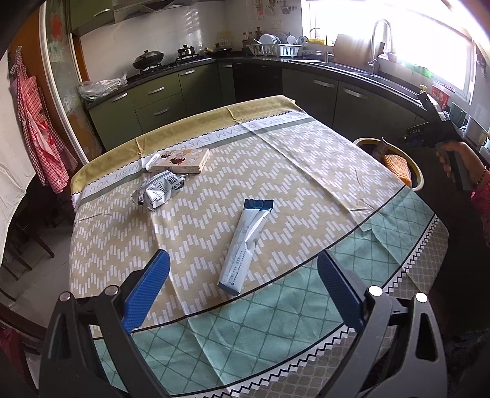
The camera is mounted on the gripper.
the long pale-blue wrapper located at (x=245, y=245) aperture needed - 27 millimetres
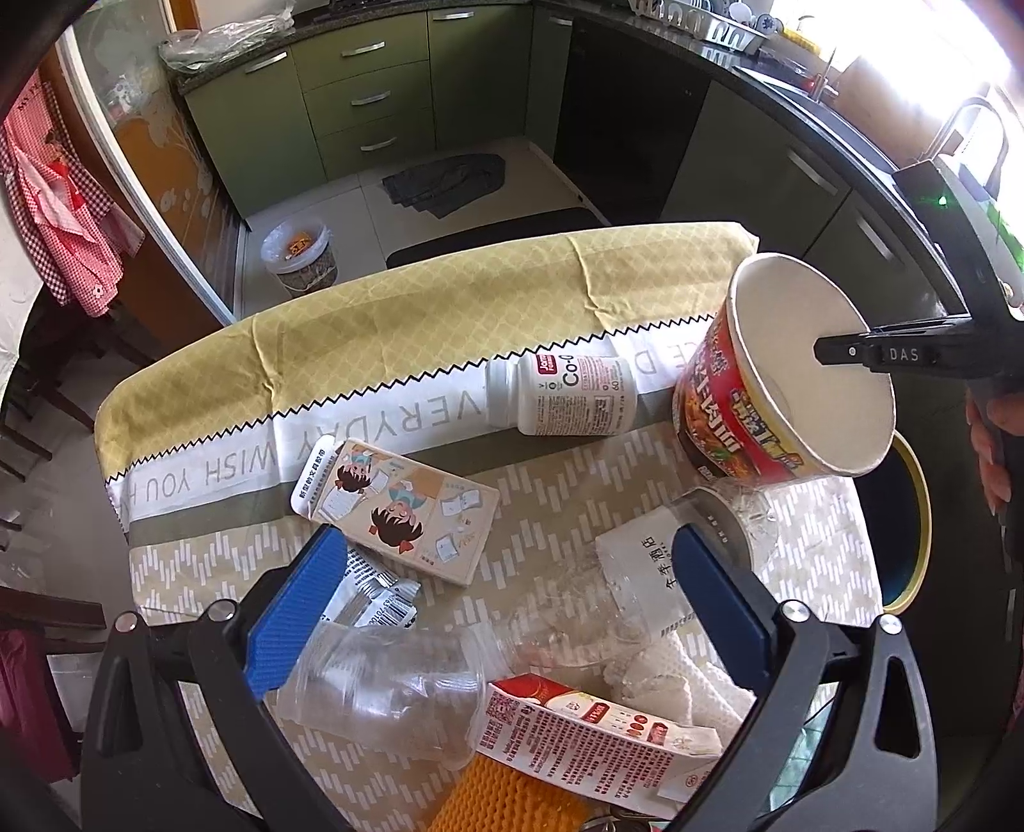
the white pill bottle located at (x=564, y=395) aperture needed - 45 millimetres
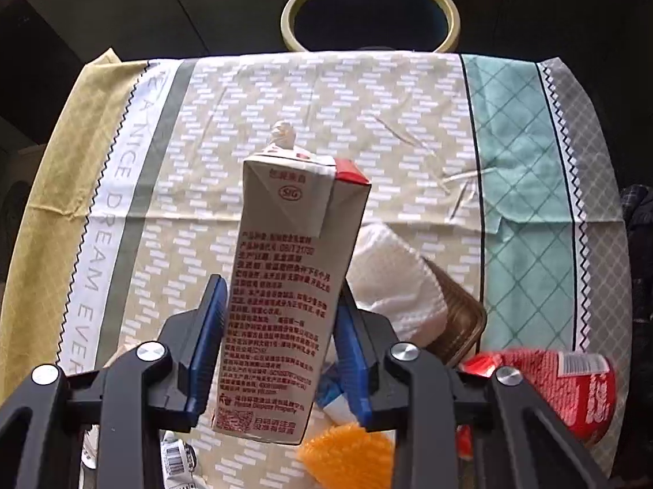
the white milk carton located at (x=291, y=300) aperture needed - 32 millimetres
